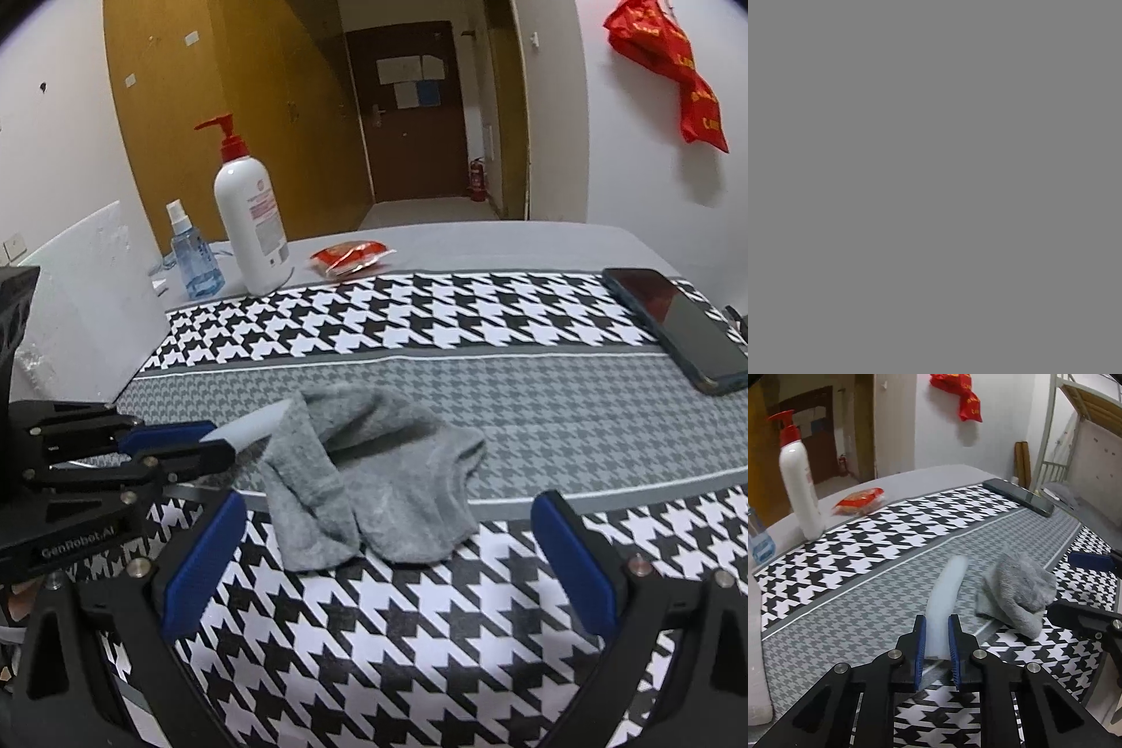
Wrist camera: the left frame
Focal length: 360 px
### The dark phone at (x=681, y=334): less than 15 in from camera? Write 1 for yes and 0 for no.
1

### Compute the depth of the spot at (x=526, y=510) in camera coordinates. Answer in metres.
0.139 m or so.

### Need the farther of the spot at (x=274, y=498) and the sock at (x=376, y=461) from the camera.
The sock at (x=376, y=461) is further away.

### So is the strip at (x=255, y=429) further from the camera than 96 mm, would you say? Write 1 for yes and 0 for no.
1

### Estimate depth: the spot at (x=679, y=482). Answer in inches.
Looks like 4.9 in.

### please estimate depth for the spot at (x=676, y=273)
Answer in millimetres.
The camera is 276 mm from the spot at (x=676, y=273).

